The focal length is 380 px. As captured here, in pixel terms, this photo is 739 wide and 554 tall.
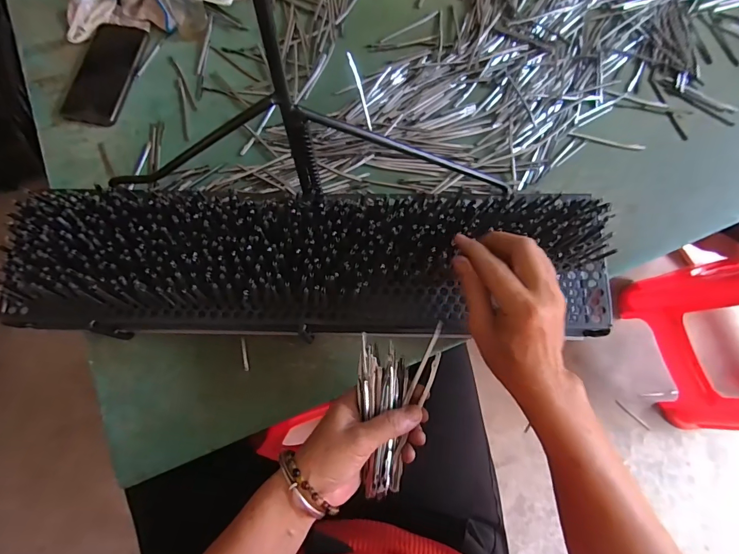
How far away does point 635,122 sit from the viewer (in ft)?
1.784

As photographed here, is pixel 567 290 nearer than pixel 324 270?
No

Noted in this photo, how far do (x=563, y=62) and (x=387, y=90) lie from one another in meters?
0.265

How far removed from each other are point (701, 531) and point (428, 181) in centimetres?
120.3

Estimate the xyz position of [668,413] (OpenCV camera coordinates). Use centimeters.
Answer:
(78.6, 36.1, 102.8)

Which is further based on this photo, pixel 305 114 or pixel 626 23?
pixel 626 23

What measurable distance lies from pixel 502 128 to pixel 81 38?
0.629 meters

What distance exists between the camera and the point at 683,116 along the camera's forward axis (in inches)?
21.72

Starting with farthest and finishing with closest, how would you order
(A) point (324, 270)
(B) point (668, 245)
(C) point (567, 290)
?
(B) point (668, 245) → (C) point (567, 290) → (A) point (324, 270)

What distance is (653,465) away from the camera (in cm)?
102.0

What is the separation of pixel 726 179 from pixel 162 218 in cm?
69.6

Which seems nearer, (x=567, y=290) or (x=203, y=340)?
(x=567, y=290)

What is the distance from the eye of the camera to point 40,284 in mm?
330

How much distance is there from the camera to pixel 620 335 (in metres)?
1.080

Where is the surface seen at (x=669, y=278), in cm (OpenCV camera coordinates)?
(75.3, 0.5, 98.6)

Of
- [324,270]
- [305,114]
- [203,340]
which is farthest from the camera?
[203,340]

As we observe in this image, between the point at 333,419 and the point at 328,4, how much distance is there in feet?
1.966

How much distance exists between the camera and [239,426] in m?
0.414

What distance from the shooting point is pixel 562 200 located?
1.254 ft

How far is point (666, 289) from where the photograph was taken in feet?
3.230

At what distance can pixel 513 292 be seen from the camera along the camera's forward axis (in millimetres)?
277

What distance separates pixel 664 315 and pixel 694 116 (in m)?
0.595

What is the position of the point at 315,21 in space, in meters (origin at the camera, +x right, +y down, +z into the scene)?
(-0.083, -0.386, 0.574)
